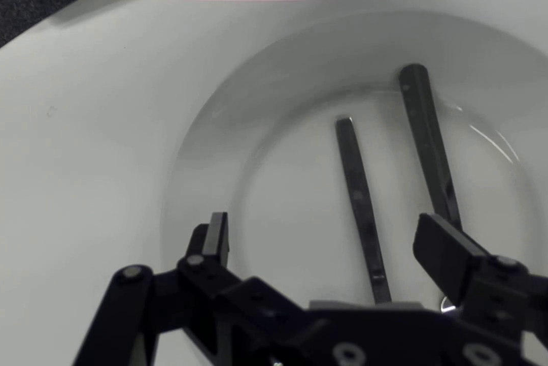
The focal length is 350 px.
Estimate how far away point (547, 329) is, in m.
0.11
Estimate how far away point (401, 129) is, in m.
0.21
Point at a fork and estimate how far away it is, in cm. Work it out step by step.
Position in the image: (423, 129)
Endpoints: (417, 151), (443, 145)
Apparent size = sqrt((443 - 417)^2 + (151 - 145)^2) = 27 px
Actual size ≈ 1.5 cm
Depth = focal length * actual size / apparent size = 350 * 1.5 / 27 = 19.4 cm
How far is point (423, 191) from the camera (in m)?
0.21
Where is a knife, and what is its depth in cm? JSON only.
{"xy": [360, 195], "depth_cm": 20.9}
